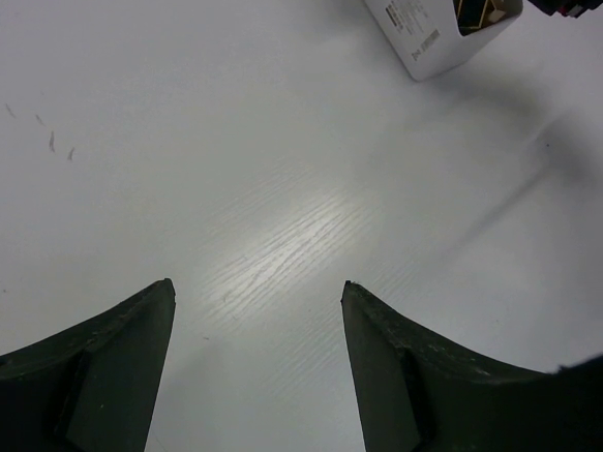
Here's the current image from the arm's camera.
Operator: Looking at the image, is the white box seen at (418, 22) situated on the gripper's left or right?
Robot: Right.
Operator: In gripper-forward terms, how far away is the white box seen at (418, 22) from the tips (centimetres)?
Robot: Approximately 33.0 cm.
